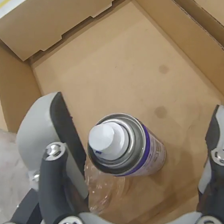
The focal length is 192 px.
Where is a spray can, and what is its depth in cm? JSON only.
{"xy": [127, 149], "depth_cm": 11.8}
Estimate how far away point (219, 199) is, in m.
0.071
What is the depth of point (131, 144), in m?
0.120
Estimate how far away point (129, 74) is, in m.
0.258
